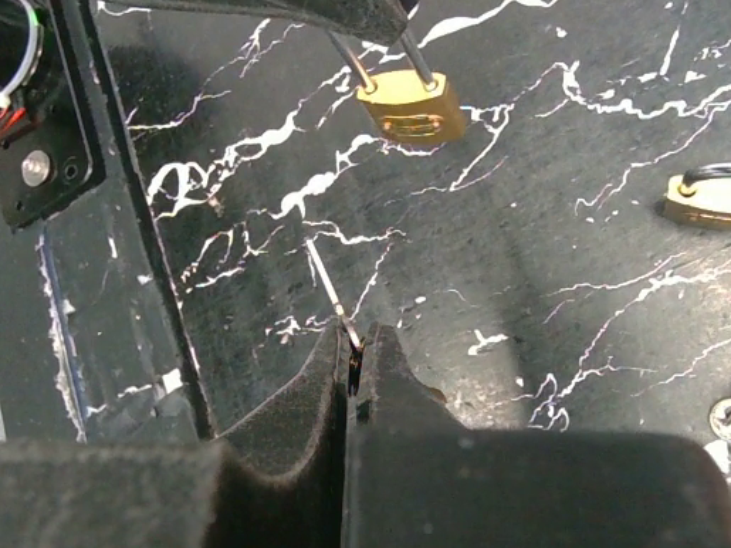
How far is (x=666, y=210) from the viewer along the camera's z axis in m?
0.215

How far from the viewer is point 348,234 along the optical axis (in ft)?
0.874

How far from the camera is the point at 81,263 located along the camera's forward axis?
331 mm

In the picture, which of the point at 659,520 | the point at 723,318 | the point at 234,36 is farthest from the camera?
the point at 234,36

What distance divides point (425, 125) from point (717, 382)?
13.2 centimetres

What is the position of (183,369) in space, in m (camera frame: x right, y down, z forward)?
(-0.086, 0.046, 0.297)

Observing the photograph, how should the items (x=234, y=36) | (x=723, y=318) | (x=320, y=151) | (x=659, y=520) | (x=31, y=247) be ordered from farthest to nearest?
(x=31, y=247), (x=234, y=36), (x=320, y=151), (x=723, y=318), (x=659, y=520)

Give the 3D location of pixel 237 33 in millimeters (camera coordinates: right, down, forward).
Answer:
(-62, -118, 303)

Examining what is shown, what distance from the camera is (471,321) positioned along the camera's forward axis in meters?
0.240

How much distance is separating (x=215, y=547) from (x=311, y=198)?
0.242 metres

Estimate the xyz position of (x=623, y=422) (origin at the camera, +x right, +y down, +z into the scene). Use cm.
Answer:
(9.2, 5.3, 21.4)

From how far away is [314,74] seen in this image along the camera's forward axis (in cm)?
28.2

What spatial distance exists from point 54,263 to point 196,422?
128 millimetres

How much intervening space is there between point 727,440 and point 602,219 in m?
0.086

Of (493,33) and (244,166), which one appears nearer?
(493,33)

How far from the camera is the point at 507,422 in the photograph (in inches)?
9.08

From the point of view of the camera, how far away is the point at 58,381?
32.2 centimetres

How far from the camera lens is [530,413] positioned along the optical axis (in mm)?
227

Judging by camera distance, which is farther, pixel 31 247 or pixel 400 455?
pixel 31 247

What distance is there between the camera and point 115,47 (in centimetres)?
33.6

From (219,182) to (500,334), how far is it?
0.152m

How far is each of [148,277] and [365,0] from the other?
0.210 metres

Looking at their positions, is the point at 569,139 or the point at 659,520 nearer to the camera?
the point at 659,520
